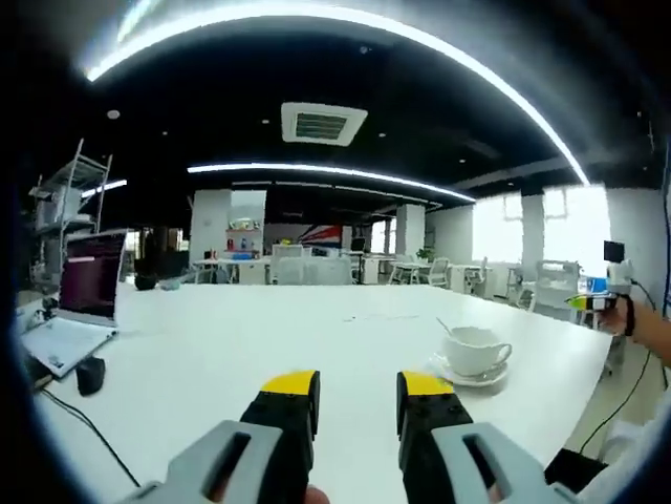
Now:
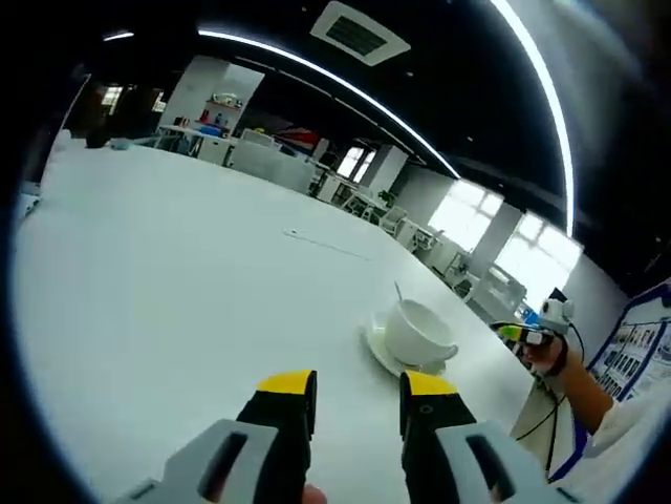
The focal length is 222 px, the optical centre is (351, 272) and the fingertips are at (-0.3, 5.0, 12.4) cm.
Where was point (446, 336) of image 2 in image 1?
[492, 339]
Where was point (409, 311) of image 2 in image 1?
[458, 334]
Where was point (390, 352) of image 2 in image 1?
[455, 372]
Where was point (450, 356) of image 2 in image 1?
[506, 356]
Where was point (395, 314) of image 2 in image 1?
[447, 339]
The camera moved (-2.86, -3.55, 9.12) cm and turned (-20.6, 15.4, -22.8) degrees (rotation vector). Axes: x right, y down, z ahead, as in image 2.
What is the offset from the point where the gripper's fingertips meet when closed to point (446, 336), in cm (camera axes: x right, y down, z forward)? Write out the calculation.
In image 1: (492, 339)
Lens distortion: too large to triangulate
Depth by eye ≈ 30.3 cm
Right of the camera ≈ 14.2 cm
Down from the camera ≈ 9.6 cm
Offset = (right, down, depth) − fingertips = (14.2, 9.6, 30.3) − (-0.3, 5.0, 12.4) = (14.5, 4.6, 17.9) cm
Between the fingers? no
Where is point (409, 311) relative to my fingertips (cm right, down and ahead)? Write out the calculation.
In image 1: (458, 334)
Lens distortion: too large to triangulate
Depth by eye ≈ 31.9 cm
Right of the camera ≈ 8.6 cm
Down from the camera ≈ 5.8 cm
Offset = (right, down, depth) − fingertips = (8.6, 5.8, 31.9) − (-0.3, 5.0, 12.4) = (8.9, 0.8, 19.5) cm
Between the fingers? no
